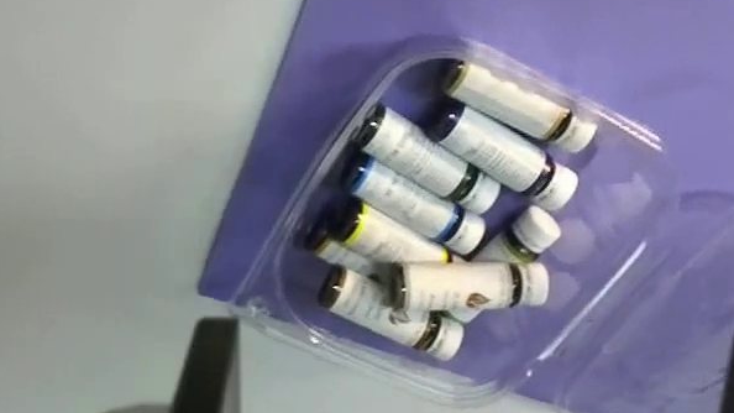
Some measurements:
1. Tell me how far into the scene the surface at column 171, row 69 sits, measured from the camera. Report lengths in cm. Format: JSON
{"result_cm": 44.6}
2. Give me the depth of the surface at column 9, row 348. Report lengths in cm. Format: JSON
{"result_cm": 54.6}
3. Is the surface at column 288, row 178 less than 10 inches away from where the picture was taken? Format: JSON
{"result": false}
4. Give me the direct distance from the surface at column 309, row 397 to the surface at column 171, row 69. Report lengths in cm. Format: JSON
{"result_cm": 23.1}
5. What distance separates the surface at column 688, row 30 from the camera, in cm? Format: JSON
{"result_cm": 43.4}
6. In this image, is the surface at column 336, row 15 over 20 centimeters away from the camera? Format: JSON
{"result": true}
